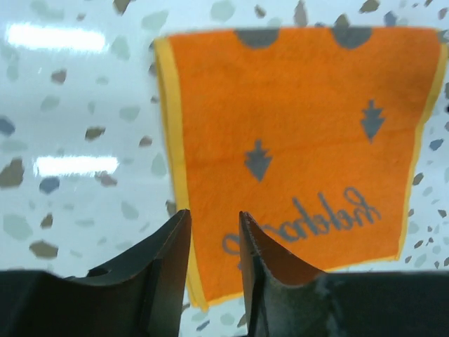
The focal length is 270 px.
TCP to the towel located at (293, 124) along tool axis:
10.8 centimeters.
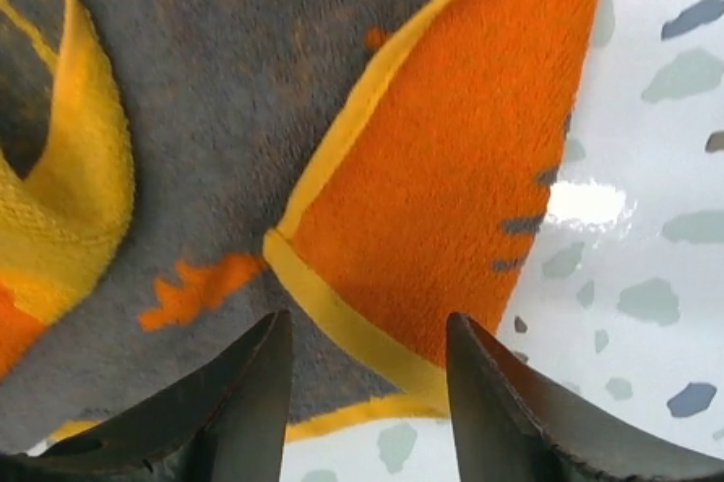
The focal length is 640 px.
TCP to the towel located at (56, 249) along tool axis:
3.0 centimeters.
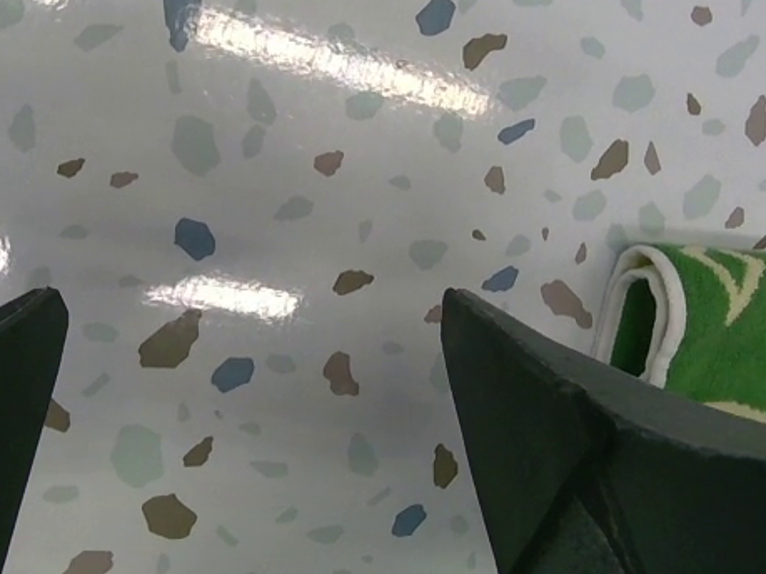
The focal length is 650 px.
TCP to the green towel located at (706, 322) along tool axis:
4.8 centimeters.
